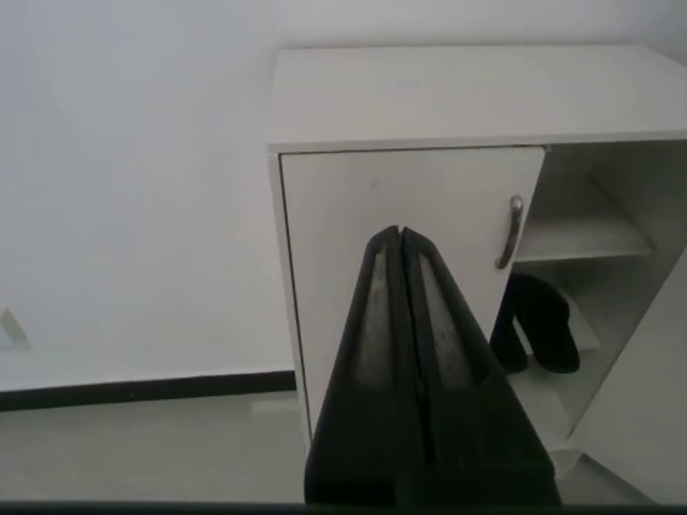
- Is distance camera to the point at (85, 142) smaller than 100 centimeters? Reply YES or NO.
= YES.
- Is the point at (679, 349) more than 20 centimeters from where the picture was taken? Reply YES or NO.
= YES.
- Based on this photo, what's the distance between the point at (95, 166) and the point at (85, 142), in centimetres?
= 3.7
